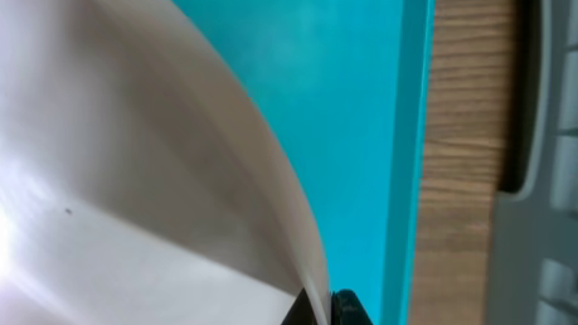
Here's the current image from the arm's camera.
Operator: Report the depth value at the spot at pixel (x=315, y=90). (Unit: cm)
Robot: About 27 cm.
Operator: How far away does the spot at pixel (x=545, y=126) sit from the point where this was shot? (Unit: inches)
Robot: 10 in or so.
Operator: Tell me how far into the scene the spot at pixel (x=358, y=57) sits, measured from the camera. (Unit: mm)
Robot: 270 mm.
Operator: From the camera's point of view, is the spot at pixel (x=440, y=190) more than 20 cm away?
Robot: Yes
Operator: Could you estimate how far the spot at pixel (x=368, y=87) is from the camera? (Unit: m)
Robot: Somewhere near 0.27 m.
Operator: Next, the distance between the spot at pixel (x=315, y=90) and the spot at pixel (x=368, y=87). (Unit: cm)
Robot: 4 cm
